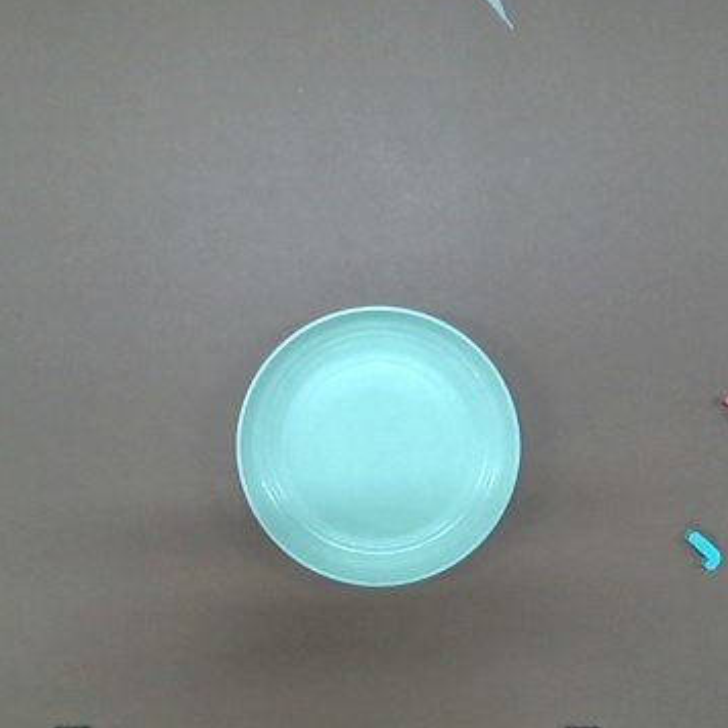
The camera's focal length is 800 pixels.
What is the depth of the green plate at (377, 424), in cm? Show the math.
Physical span ≈ 19.7 cm
Edge pixels: (238, 446), (520, 446)
Span in pixels = 520 - 238 = 282 px
Depth = focal length · physical span / span in pixels = 800 · 19.7 / 282 = 55.9 cm
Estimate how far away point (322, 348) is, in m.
0.558
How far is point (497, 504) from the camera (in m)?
0.560
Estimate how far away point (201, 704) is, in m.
0.606
